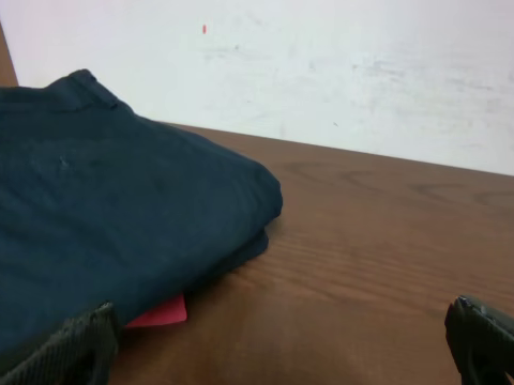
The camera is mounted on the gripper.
Q: How far ahead of your fingertips is the navy garment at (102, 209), counting only the way the gripper faces in mm? Don't use digits.
A: one hundred twelve millimetres
Q: Is the navy garment further left than the gripper is? (yes/no)
A: yes
